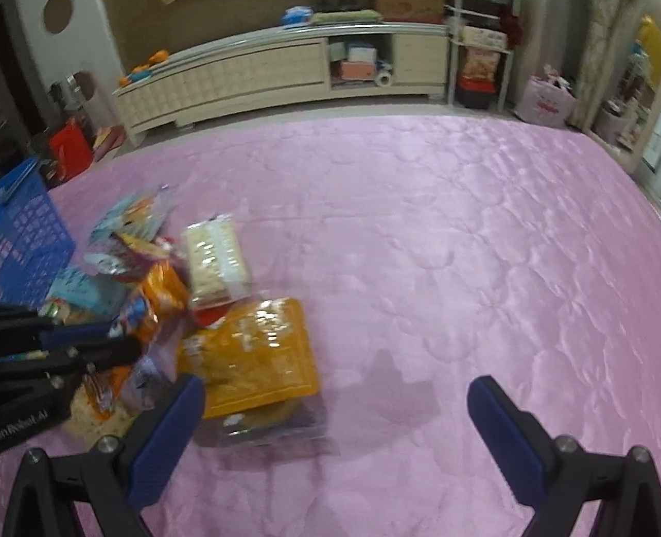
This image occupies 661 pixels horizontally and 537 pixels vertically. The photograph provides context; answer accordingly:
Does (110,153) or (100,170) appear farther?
(110,153)

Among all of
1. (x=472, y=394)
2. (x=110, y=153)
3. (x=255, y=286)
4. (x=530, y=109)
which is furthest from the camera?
(x=110, y=153)

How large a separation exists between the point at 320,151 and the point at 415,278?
0.20m

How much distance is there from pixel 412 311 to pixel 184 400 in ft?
0.53

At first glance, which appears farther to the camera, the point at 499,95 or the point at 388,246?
the point at 499,95

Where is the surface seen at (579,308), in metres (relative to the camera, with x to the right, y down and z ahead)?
(0.198, 0.029, 0.192)

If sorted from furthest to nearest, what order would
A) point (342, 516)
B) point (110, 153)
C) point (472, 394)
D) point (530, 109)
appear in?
point (110, 153), point (530, 109), point (342, 516), point (472, 394)

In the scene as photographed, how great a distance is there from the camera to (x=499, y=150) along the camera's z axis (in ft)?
1.08

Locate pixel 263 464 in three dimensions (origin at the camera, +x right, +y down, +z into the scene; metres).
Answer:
(-0.040, 0.113, 0.156)

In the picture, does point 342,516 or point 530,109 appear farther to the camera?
point 530,109

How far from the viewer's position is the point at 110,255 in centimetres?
23.1

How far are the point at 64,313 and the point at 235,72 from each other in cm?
141.6

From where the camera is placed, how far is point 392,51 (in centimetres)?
119.2

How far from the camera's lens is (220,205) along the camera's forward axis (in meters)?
0.31

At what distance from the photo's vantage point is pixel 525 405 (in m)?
0.16

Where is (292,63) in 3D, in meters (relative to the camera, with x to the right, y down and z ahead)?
(-0.177, -0.943, 1.220)

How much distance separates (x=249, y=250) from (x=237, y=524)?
0.679 feet

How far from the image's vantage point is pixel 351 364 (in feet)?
0.63

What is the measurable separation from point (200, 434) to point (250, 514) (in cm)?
6.0

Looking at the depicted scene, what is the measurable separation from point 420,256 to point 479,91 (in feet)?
4.84

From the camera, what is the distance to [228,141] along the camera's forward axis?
1.293ft

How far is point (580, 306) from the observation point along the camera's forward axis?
0.19 m

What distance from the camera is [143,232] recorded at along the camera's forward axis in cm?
24.5
